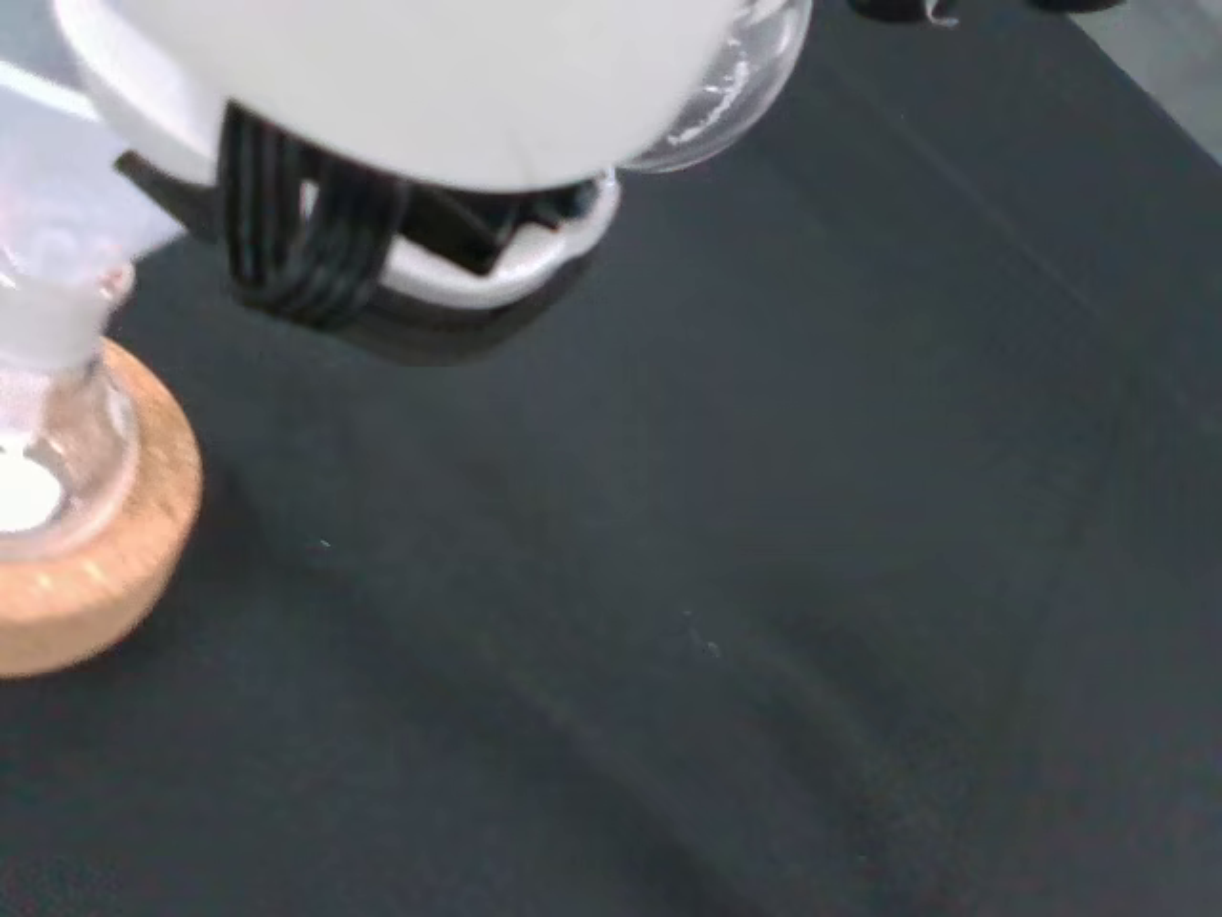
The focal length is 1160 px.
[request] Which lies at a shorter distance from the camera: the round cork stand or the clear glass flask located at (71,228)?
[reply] the clear glass flask
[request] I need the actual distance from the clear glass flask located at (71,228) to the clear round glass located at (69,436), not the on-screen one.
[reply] 7 centimetres
